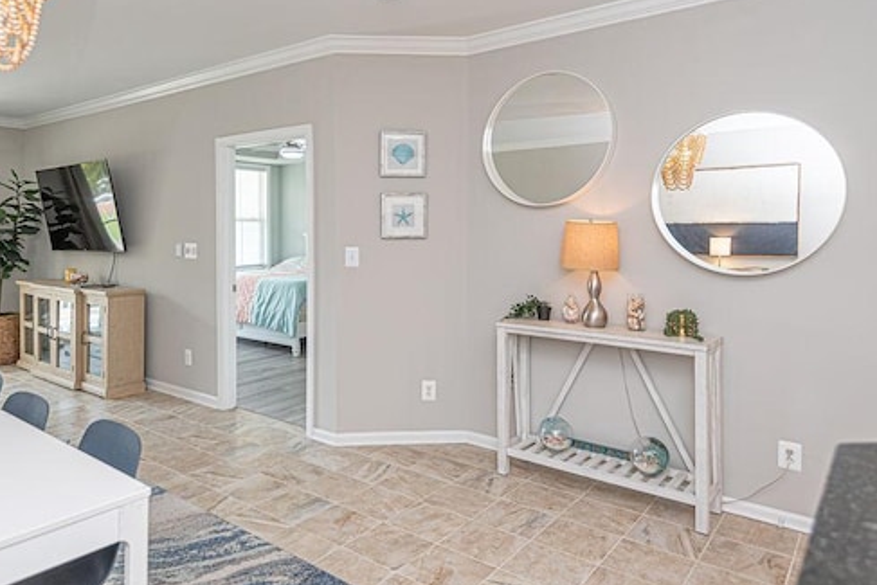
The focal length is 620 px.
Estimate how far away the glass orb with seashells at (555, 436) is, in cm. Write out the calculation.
Edge pixels: (557, 415), (557, 451)
True size ~ 18.6 cm
Size in the image = 451 - 415 = 36 px
Depth = focal length * true size / size in the image = 620 * 18.6 / 36 = 320.3 cm
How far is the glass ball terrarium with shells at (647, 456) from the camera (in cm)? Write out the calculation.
Edge pixels: (630, 456), (670, 456)
True size ~ 18.3 cm
Size in the image = 670 - 630 = 40 px
Depth = focal length * true size / size in the image = 620 * 18.3 / 40 = 283.6 cm
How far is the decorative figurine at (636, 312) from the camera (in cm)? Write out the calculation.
Edge pixels: (635, 294), (635, 331)
True size ~ 18.0 cm
Size in the image = 331 - 294 = 37 px
Depth = focal length * true size / size in the image = 620 * 18.0 / 37 = 301.6 cm
